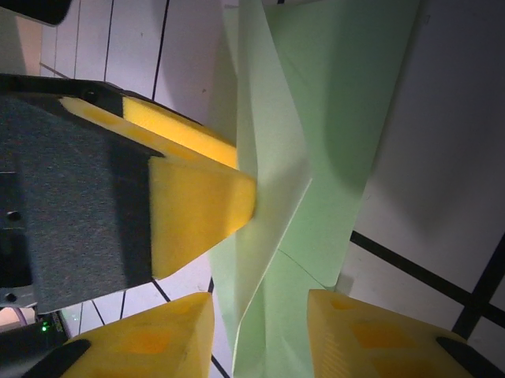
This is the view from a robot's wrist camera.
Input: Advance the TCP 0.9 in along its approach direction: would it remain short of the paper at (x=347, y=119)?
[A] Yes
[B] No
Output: A
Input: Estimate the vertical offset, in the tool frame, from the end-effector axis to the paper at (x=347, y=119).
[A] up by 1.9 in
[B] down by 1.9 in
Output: A
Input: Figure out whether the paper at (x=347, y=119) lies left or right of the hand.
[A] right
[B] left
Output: A
